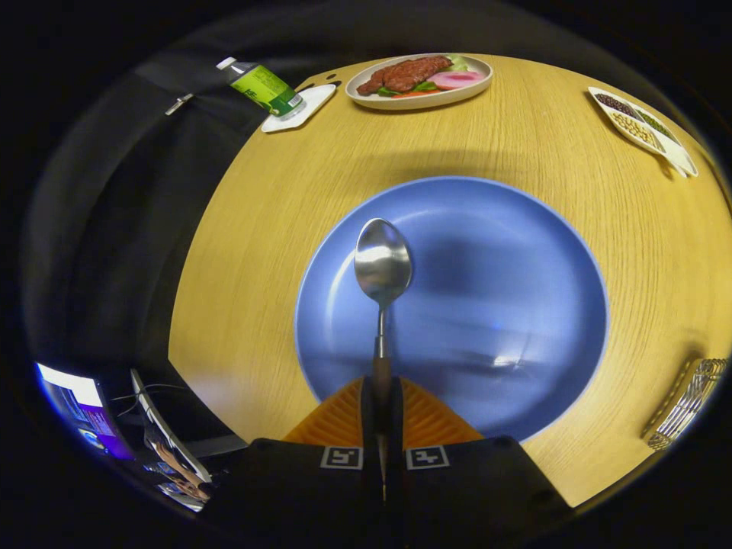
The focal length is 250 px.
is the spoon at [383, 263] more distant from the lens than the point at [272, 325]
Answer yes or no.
No
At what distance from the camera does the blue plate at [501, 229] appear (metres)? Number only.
0.146
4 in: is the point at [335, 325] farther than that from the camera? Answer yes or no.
Yes
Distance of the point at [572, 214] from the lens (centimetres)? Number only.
13.2
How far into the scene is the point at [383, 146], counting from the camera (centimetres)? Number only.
22.5
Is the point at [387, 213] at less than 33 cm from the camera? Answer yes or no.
Yes
